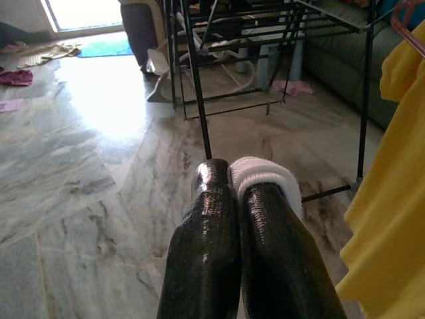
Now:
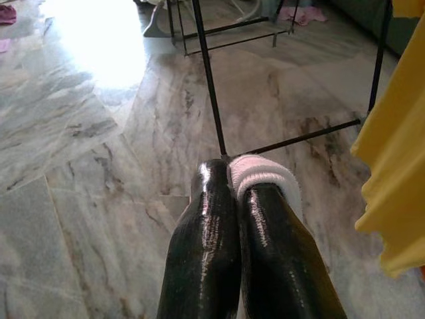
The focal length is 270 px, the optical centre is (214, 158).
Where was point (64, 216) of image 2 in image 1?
[50, 278]
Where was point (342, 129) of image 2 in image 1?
[334, 194]
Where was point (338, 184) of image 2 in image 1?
[332, 250]
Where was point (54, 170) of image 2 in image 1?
[46, 227]
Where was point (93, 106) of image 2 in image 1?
[93, 163]
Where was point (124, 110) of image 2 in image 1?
[123, 169]
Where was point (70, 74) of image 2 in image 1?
[74, 132]
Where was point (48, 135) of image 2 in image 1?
[46, 191]
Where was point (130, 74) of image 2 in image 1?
[132, 135]
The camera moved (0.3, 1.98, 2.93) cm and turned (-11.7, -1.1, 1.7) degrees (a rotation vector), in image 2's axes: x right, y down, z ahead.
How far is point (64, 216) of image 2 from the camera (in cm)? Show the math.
Same point in image 1: (50, 278)
Lens distortion: small
Without the rotation = (50, 278) rotated by (11.7, 1.1, -1.7) degrees = (70, 220)
Disparity in x = 70 - 64 = 6 px, too small to triangulate
Depth ≈ 84.9 cm
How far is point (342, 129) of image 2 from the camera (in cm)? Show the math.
Same point in image 1: (334, 194)
Lens distortion: small
Without the rotation = (334, 194) rotated by (11.7, 1.1, -1.7) degrees = (340, 135)
Disparity in y = 135 - 129 = 6 px, too small to triangulate
Depth ≈ 98.4 cm
